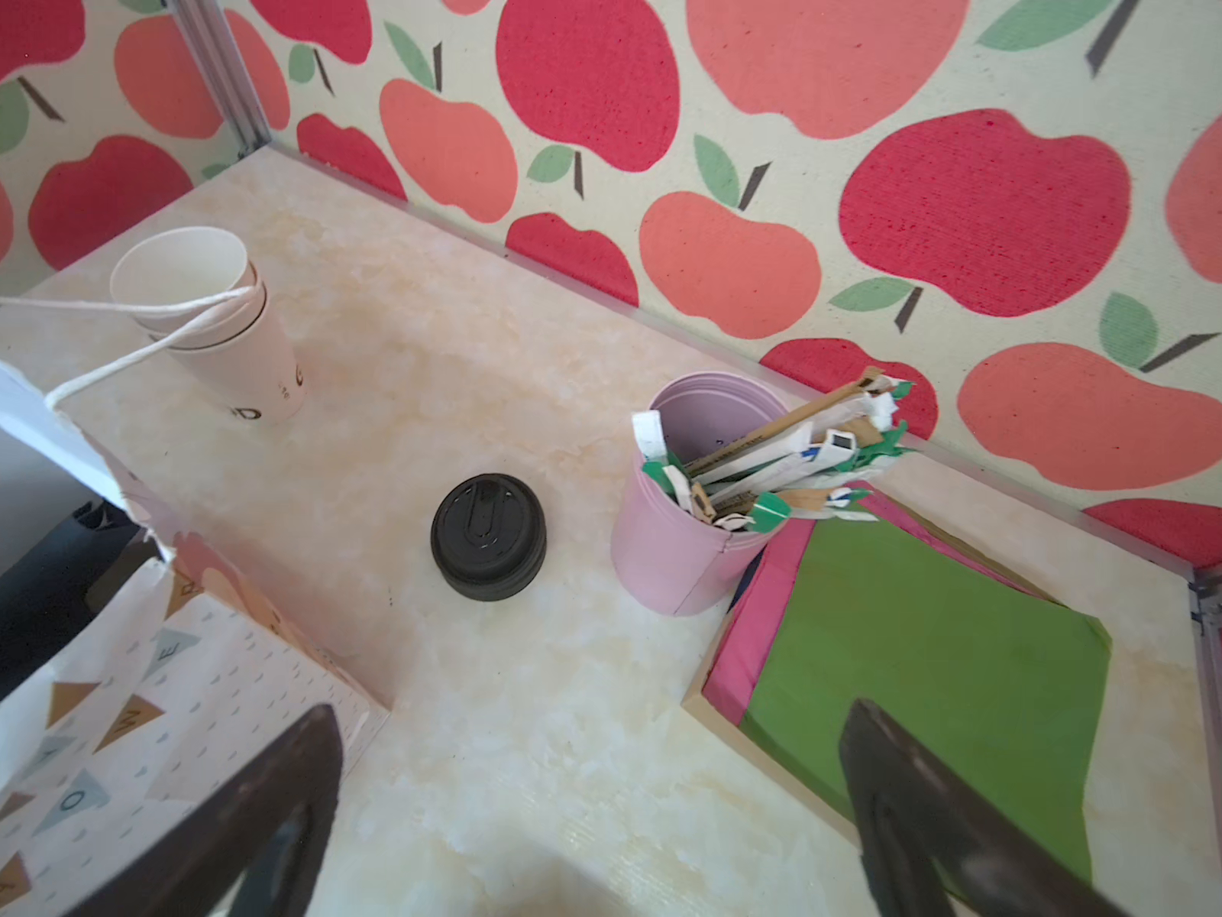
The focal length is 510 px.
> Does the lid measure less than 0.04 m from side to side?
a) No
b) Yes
a)
